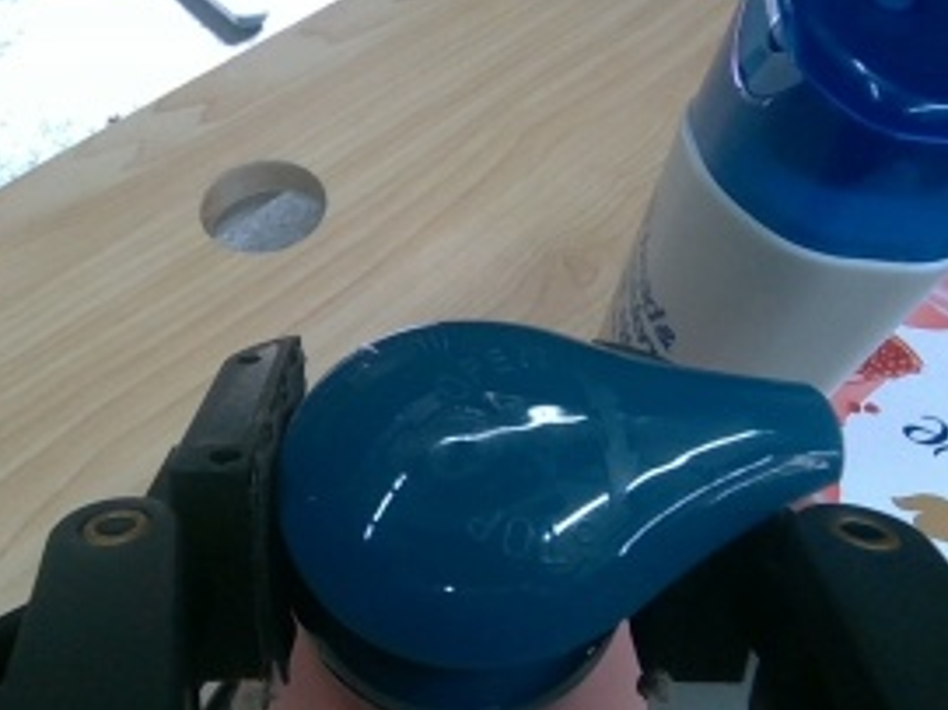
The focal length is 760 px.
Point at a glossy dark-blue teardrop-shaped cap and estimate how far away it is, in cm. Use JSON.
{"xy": [526, 470], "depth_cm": 7.3}
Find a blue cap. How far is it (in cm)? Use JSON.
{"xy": [900, 82], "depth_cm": 7.6}
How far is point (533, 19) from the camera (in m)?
0.356
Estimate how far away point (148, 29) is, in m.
1.344
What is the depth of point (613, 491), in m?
0.072
